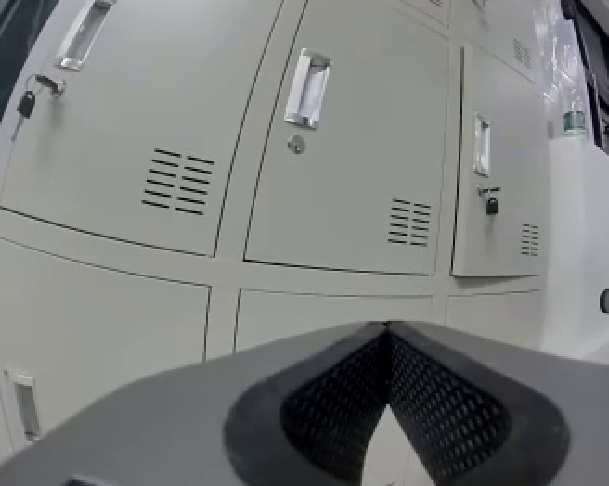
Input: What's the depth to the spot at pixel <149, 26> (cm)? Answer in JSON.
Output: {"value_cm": 27.4}
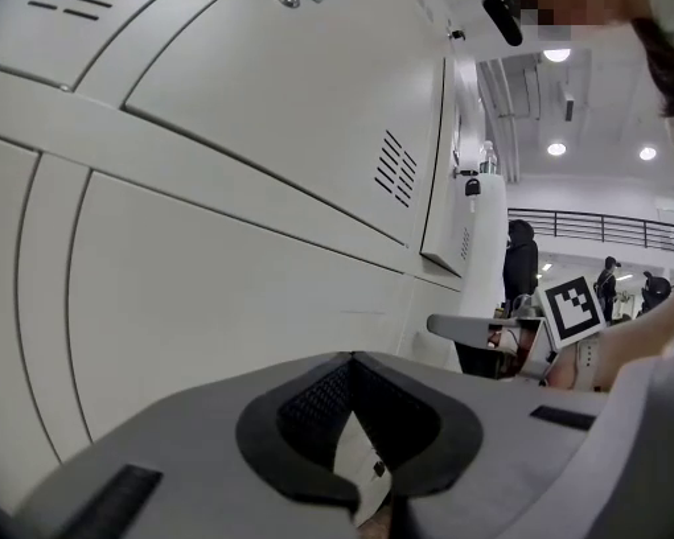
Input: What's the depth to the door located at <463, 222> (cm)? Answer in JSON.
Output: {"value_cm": 34.3}
